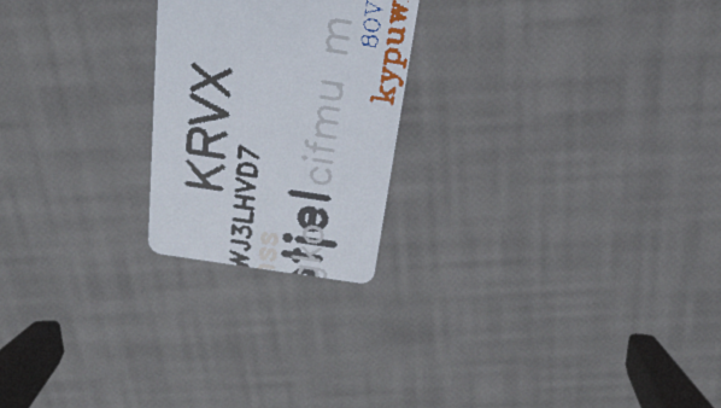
camera-to-card at (281, 91) distance:
7.1 inches
depth reading for the surface at (683, 321):
7.8 inches
nearest to cam (the surface at (152, 390)|the surface at (56, 60)):
The surface at (56, 60)
viewer distance to the surface at (78, 0):
7.0 inches
distance from camera to the surface at (494, 40):
6.9 inches
